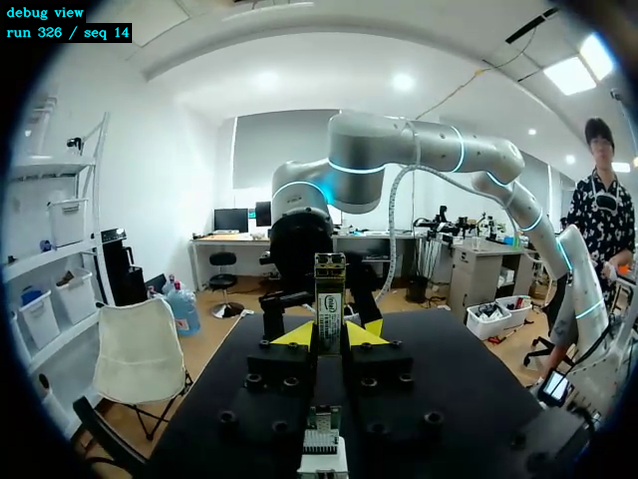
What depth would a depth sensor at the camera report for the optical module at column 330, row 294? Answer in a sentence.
The distance from the camera to the optical module at column 330, row 294 comes out to 0.111 m.
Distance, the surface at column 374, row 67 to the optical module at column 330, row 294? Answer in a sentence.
The segment joining the surface at column 374, row 67 and the optical module at column 330, row 294 has a length of 2.356 m.
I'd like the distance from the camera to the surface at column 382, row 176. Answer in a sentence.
The surface at column 382, row 176 lies at roughly 0.335 m from the camera.
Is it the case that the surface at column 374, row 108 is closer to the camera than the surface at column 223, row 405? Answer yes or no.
no
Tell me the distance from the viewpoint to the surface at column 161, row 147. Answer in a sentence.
From the viewpoint of this photo, the surface at column 161, row 147 is 1.616 m away.
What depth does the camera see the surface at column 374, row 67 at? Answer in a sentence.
In camera coordinates, the surface at column 374, row 67 has a depth of 1.532 m.
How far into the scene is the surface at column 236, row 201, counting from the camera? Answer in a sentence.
From the look of it, the surface at column 236, row 201 is 2.950 m from the camera.
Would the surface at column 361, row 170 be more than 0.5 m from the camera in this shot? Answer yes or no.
no
